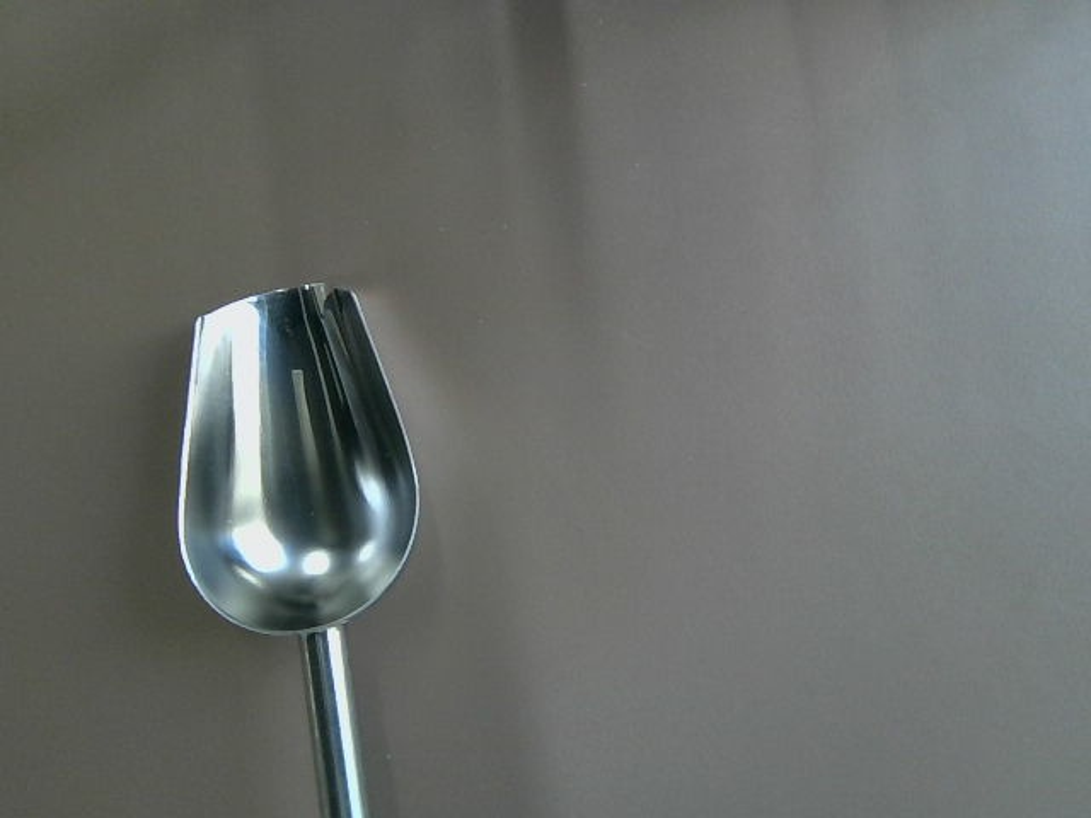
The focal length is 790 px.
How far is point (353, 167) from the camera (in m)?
0.348
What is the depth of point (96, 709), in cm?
35.2
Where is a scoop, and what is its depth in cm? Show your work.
Pixel: (299, 495)
Endpoints: (181, 551), (409, 551)
Size in the image = 409 - 181 = 228 px
Actual size ≈ 8.8 cm
Distance = focal length * actual size / size in the image = 790 * 8.8 / 228 = 30.5 cm
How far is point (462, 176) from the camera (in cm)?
34.6
